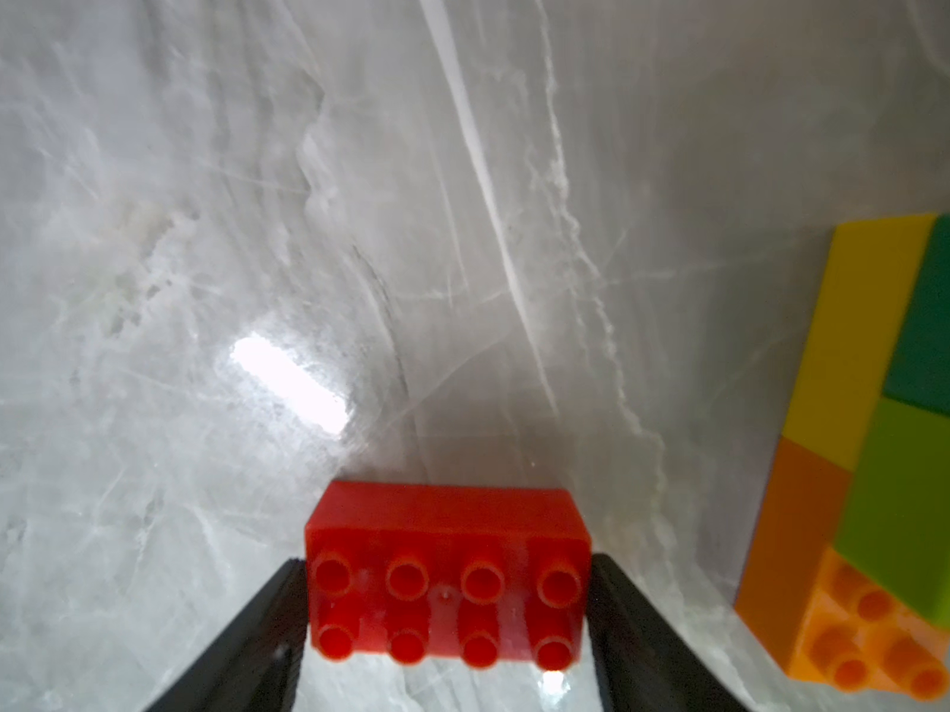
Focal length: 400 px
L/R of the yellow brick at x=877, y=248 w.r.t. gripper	right
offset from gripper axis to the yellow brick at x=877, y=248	9 centimetres right and 7 centimetres up
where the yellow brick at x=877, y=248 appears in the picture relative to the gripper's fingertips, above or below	above
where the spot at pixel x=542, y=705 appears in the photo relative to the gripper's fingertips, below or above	below
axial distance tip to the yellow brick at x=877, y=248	2 centimetres
